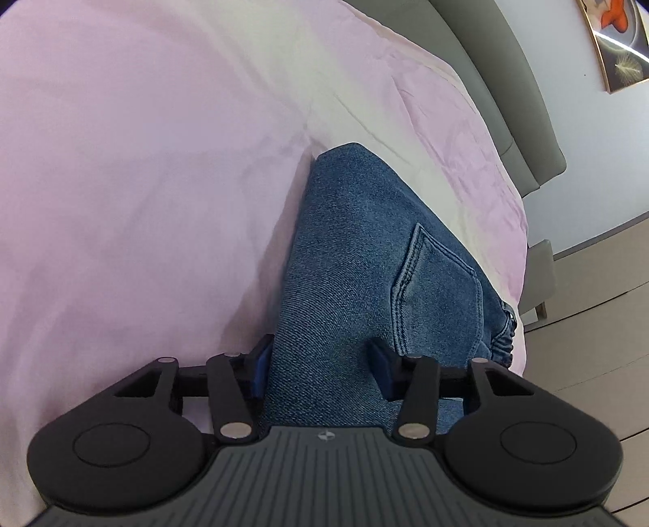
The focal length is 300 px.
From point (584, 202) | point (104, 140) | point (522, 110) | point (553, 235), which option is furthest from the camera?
point (553, 235)

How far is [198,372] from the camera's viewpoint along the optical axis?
0.282ft

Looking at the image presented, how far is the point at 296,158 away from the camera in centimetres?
18.7

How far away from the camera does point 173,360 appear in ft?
0.289

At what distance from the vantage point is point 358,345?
142 millimetres

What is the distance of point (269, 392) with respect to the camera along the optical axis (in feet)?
0.366

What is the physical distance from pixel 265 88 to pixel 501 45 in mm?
1009

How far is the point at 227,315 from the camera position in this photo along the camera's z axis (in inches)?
5.12

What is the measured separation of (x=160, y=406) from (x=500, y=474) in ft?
0.260

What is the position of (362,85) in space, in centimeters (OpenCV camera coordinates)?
(4.2, -25.5, 36.1)

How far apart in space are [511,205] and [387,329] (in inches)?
33.33

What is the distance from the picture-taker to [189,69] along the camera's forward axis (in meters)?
0.134

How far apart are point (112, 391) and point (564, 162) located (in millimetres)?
1448

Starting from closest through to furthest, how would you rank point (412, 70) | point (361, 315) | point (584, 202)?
point (361, 315) < point (412, 70) < point (584, 202)

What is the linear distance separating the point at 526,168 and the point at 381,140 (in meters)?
0.978

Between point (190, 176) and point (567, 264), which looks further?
point (567, 264)

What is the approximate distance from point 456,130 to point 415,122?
0.556 feet

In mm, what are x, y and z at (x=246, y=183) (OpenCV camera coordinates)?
(-46, -45, 152)

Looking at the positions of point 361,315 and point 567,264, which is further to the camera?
point 567,264

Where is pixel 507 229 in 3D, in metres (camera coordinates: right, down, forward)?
(0.488, -0.106, 0.725)

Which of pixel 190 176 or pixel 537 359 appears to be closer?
pixel 190 176

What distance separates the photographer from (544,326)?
4.678 feet

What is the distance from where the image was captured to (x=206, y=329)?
12.0 centimetres
